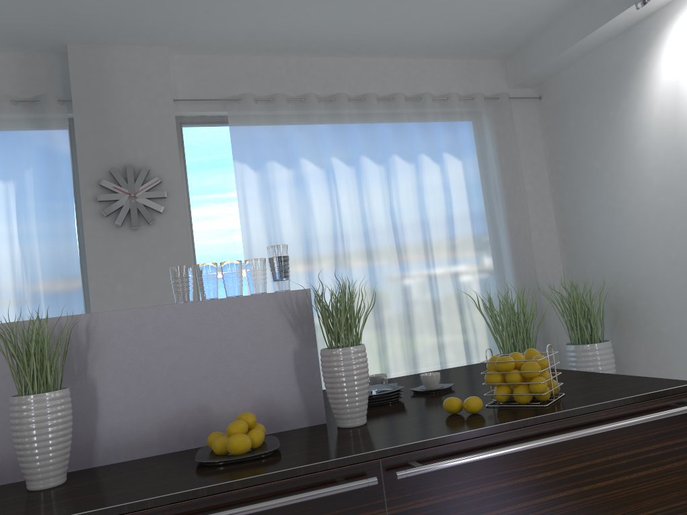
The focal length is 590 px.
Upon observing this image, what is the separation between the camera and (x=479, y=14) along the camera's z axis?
16.3 feet

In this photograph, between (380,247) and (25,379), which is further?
(380,247)

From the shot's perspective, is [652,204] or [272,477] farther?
[652,204]

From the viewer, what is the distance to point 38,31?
435 centimetres

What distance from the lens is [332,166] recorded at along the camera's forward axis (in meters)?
5.27

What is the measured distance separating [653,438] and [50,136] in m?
4.42

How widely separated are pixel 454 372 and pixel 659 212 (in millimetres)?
2960

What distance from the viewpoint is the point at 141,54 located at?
476 centimetres

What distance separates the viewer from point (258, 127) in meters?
5.06

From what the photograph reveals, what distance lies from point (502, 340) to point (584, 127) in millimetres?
2126

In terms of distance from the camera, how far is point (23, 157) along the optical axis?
14.7 feet

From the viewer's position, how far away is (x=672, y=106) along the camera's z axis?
15.0ft

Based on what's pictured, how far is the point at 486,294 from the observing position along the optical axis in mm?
5146

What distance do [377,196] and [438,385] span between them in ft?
10.3

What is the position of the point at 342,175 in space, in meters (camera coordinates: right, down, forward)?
(-0.01, -0.73, 5.26)

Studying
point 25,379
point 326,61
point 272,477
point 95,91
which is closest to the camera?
point 272,477

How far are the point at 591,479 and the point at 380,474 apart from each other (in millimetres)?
646

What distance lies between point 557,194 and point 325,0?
3.00 m

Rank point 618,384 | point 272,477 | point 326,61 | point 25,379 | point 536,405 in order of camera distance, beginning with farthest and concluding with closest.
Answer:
point 326,61 → point 618,384 → point 536,405 → point 25,379 → point 272,477

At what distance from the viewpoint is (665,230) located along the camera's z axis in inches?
187

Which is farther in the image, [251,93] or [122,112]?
[251,93]

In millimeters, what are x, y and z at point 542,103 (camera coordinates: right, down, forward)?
(2008, -1554, 6005)

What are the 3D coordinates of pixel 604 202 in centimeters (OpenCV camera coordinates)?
(234, -50, 534)
